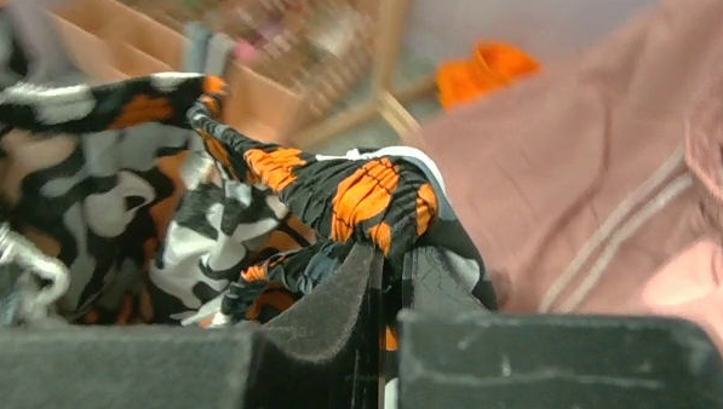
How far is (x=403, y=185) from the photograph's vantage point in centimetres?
12.9

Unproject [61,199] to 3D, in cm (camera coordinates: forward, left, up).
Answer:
(19.9, 10.6, 0.2)

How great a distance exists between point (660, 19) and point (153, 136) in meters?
0.407

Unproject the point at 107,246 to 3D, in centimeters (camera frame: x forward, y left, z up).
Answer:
(21.6, 9.7, -1.6)

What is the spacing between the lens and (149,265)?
9.00 inches

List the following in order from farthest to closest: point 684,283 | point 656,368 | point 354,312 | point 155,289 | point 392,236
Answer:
1. point 684,283
2. point 155,289
3. point 392,236
4. point 354,312
5. point 656,368

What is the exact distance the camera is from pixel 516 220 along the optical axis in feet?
1.778

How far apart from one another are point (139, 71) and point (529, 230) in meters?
0.533

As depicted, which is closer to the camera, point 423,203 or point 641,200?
point 423,203

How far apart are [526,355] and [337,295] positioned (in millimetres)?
63

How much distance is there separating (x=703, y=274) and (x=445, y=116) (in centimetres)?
38.5

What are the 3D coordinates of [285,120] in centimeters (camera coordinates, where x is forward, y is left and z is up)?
(63.7, 8.9, 10.1)

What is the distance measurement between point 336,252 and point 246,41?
27.15 inches

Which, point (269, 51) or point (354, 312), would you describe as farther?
point (269, 51)

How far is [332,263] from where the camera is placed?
0.133m

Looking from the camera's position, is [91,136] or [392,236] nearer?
[392,236]

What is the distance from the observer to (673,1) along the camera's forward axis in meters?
0.398

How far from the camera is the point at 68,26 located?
67.7 centimetres

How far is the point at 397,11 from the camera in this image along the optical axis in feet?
1.957

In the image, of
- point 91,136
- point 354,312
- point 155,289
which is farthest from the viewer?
point 155,289

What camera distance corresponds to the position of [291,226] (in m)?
0.193

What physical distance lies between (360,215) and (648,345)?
0.095 m

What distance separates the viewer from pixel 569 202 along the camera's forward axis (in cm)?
50.0
